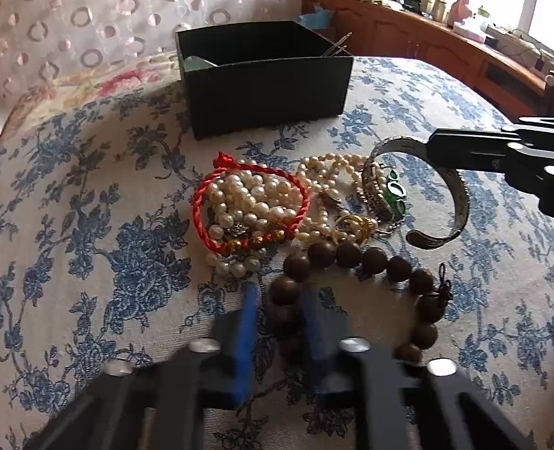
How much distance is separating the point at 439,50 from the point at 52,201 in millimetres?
1527

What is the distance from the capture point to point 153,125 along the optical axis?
0.216 metres

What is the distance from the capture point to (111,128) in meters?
0.216

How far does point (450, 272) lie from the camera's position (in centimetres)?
14.2

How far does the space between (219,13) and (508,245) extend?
7.055ft

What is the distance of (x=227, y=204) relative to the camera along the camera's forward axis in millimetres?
148

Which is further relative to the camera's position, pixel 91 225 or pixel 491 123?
pixel 491 123

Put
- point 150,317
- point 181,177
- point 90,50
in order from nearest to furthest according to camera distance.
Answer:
point 150,317 → point 181,177 → point 90,50

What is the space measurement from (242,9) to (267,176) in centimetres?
210.2

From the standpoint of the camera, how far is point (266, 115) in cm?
20.6

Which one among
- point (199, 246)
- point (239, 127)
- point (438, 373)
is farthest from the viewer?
point (239, 127)

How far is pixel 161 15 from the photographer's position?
1.427 metres

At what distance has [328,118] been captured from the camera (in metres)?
0.228

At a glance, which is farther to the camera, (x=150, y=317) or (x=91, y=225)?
(x=91, y=225)

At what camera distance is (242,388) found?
69 mm

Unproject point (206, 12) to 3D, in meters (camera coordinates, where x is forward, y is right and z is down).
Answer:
(1.549, -0.493, -1.472)

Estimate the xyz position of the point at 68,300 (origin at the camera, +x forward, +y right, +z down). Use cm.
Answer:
(12.1, -11.3, 4.2)

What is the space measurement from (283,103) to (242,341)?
0.175 m

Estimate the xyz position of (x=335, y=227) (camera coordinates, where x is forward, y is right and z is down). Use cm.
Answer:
(15.6, 3.2, 0.1)

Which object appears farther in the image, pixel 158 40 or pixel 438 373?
pixel 158 40

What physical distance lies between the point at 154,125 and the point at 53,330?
0.581 feet

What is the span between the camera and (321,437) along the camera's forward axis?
93mm

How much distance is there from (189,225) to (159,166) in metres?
0.060
